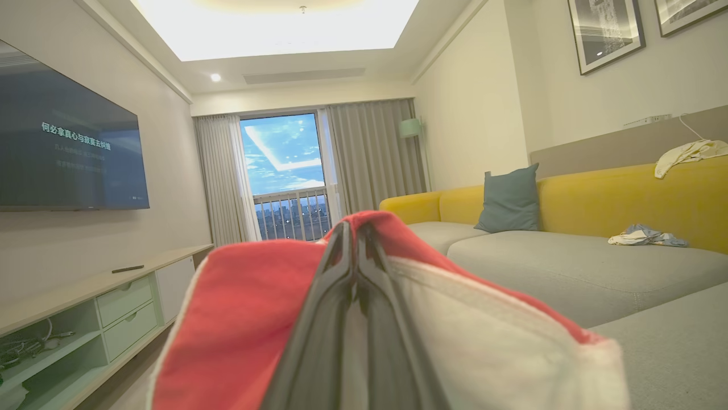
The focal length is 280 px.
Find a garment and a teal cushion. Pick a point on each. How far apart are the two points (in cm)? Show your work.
Garment: at (638, 235), depth ≈ 105.1 cm
Teal cushion: at (509, 214), depth ≈ 177.6 cm
Gap in the image plane ≈ 15.0 cm
Depth gap = 177.6 − 105.1 = 72.5 cm
Straight-line distance = √(gap in the image plane² + depth gap²) = √(15.0² + 72.5²) = 74.0 cm
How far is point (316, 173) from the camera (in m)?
3.904
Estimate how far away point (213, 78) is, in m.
3.260
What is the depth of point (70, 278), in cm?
132.1
